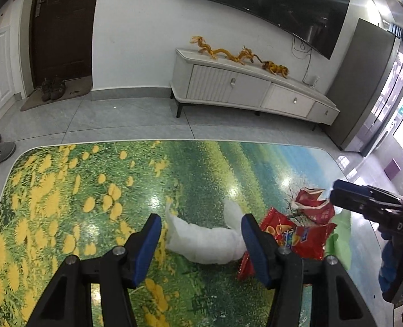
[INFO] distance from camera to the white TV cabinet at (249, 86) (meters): 1.06
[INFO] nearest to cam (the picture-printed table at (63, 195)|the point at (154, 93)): picture-printed table at (63, 195)
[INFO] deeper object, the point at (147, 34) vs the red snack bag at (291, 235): point at (147, 34)
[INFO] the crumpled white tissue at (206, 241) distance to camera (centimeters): 12
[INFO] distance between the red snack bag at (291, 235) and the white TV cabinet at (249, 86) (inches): 44
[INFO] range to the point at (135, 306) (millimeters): 88
